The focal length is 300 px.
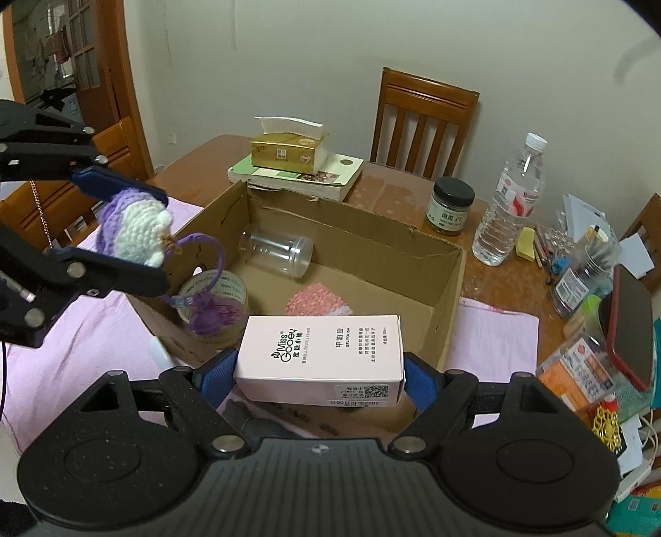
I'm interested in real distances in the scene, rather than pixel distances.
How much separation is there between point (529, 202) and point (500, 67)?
86.7cm

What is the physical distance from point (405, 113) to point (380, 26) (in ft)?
1.259

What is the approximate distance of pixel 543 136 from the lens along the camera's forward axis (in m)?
0.856

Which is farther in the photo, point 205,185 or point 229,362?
point 205,185

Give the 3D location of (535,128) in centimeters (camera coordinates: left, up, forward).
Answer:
(-82.7, 59.5, 85.6)

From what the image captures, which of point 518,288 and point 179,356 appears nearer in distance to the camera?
point 179,356

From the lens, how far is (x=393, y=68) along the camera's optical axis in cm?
97.2

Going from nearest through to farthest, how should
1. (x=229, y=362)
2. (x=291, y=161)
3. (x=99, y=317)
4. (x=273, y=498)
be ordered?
(x=273, y=498) < (x=229, y=362) < (x=99, y=317) < (x=291, y=161)

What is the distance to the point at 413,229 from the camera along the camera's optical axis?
32.5cm

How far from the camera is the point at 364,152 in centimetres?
130.3

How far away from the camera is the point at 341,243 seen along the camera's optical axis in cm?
39.0

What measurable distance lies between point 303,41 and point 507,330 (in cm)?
132.0

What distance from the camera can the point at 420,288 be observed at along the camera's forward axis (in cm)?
37.5

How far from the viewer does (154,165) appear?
2.006 metres

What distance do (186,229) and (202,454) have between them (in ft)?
1.009

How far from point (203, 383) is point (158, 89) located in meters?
2.158

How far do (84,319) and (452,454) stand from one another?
466 millimetres

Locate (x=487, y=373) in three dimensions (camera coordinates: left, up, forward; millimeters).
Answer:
(-203, -109, 324)

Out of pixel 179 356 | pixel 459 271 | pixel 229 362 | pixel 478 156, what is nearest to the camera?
pixel 229 362

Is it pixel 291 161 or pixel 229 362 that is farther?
pixel 291 161

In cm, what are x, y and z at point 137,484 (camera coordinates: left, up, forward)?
(3.3, -3.6, 3.9)

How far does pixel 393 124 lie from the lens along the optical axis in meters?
1.116

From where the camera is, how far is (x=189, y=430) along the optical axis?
0.200 feet
